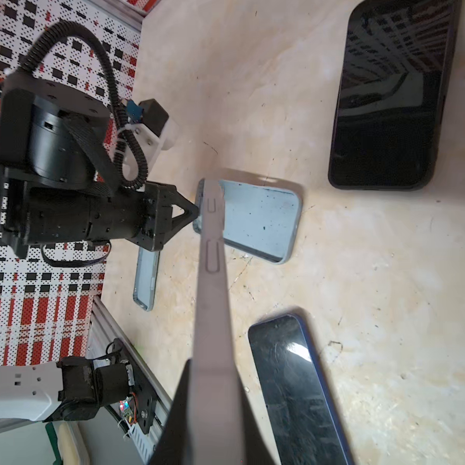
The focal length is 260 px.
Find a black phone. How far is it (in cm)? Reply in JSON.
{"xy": [399, 50], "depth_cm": 19.6}
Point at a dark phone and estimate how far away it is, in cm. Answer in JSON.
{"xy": [306, 425], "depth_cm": 23.1}
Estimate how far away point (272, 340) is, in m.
0.27
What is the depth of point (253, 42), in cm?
34.3
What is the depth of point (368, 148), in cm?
21.1
